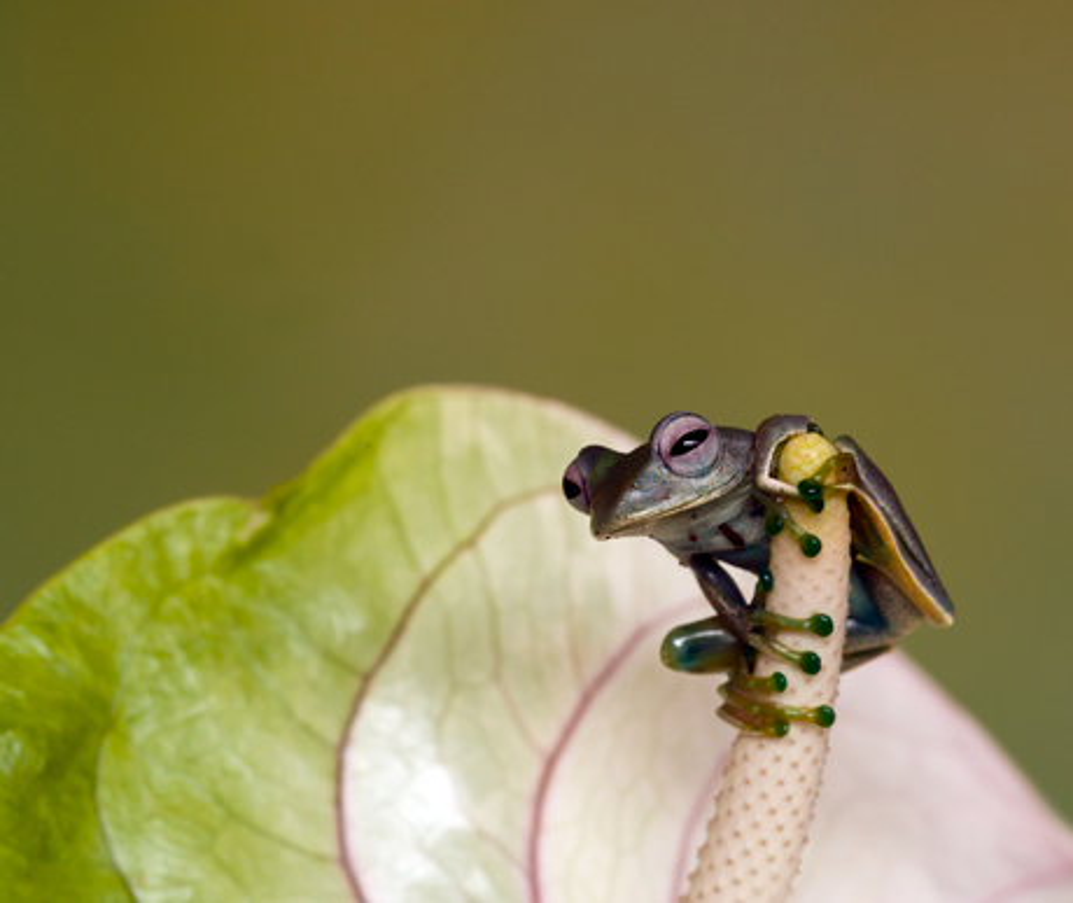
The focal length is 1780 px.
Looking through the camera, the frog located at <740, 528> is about 18 cm away.
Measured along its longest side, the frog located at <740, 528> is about 4 cm.
